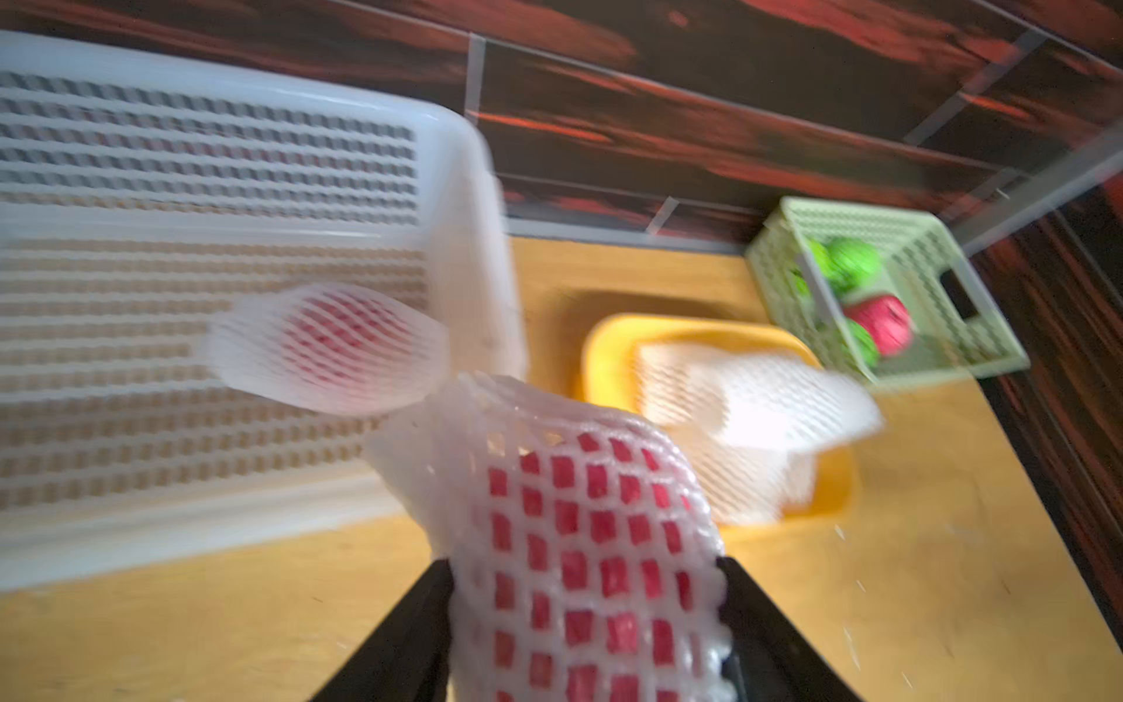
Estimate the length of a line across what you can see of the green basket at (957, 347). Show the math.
Physical size ~ 30.4 cm
Edges: (758, 284), (1001, 312)
Size in pixels = sqrt((1001 - 758)**2 + (312 - 284)**2) = 245 px
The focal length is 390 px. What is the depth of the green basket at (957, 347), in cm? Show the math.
Depth = focal length * physical size / size in pixels = 390 * 30.4 / 245 = 48.4 cm
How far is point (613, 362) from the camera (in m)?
0.34
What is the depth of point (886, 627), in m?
0.36
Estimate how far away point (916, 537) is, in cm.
41.8
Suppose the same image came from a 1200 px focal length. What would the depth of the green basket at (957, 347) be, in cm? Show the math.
Depth = focal length * physical size / size in pixels = 1200 * 30.4 / 245 = 148.9 cm
